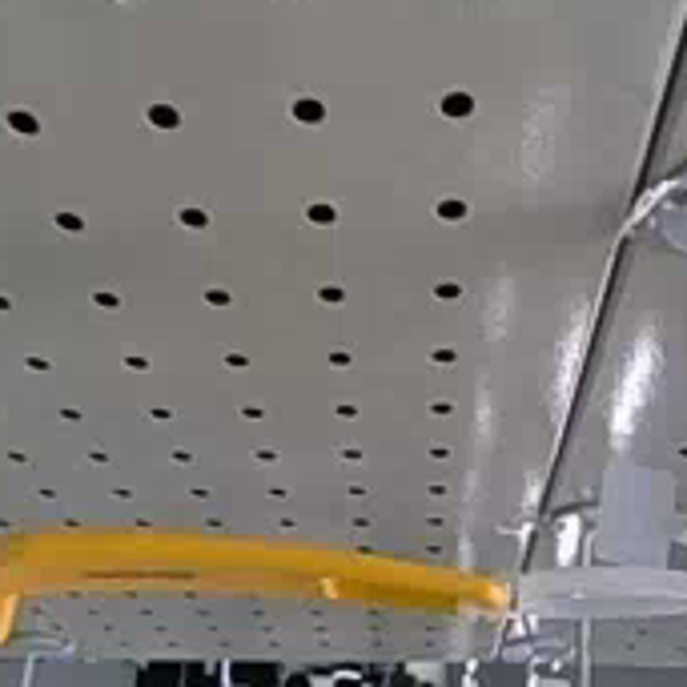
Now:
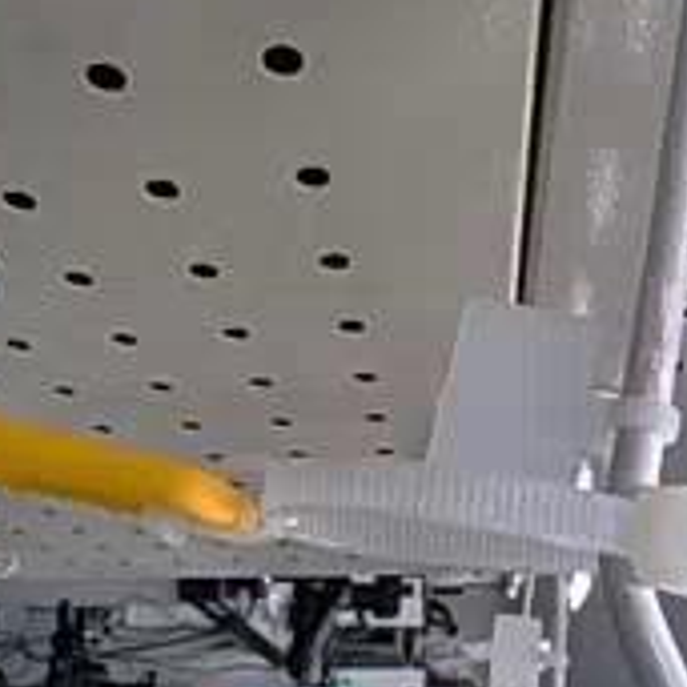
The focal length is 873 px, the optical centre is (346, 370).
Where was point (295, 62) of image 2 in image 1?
[453, 291]
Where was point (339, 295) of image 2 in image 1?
[437, 430]
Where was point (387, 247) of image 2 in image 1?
[481, 400]
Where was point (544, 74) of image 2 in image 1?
[606, 304]
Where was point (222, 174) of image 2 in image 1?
[384, 351]
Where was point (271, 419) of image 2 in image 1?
[353, 520]
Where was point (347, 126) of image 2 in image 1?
[476, 327]
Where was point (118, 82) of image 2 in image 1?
[337, 296]
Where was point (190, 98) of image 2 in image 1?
[381, 307]
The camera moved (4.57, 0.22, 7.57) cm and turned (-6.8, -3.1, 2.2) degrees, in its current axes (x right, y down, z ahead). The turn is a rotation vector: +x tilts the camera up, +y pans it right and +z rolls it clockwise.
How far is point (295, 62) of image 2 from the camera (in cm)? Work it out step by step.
In image 1: (453, 291)
Lens distortion: small
Corrected for the turn = (453, 291) rotated by (6.8, 3.1, -2.2) degrees = (499, 179)
Shift in x = 499 − 295 = 204 px
Pixels from centre = 499 − 346 = 153 px
Depth = (focal length × move right − pixels from centre × move ahead) / shift = (873 × 4.57 − 153 × 7.57) / 204 = (3989.61 − 1158.21) / 204 = 2831.4 / 204 = 13.9 cm
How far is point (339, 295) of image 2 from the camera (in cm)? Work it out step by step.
In image 1: (437, 430)
Lens distortion: small
Corrected for the turn = (437, 430) rotated by (6.8, 3.1, -2.2) degrees = (485, 322)
Shift in x = 485 − 339 = 146 px
Pixels from centre = 485 − 346 = 139 px
Depth = (focal length × move right − pixels from centre × move ahead) / shift = (873 × 4.57 − 139 × 7.57) / 146 = (3989.61 − 1052.23) / 146 = 2937.38 / 146 = 20.1 cm
